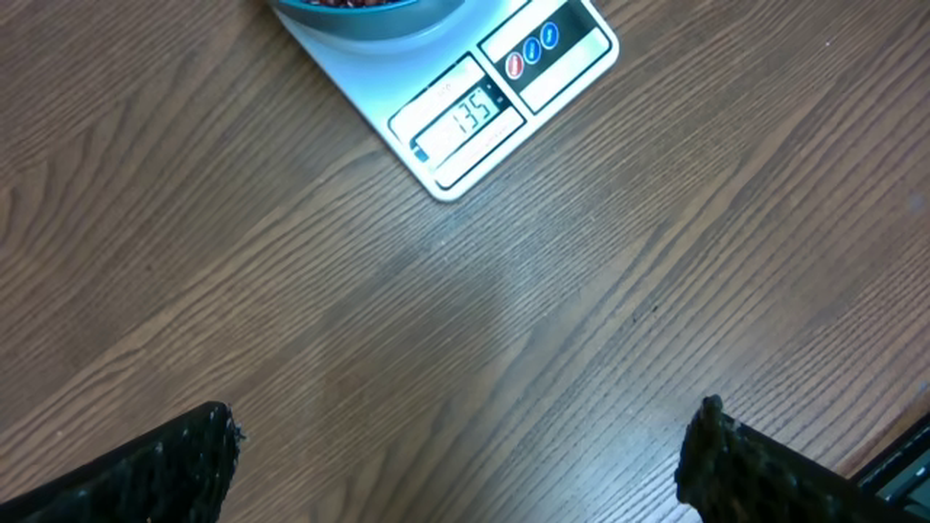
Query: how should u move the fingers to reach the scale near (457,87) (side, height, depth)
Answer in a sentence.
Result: To touch the scale, the robot must shift its gripper 0.006 m left, 0.042 m up and 0.234 m forward.
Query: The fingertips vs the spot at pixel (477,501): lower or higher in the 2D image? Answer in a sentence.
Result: In the 2D image, the fingertips appear higher than the spot at pixel (477,501).
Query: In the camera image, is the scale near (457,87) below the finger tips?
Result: No.
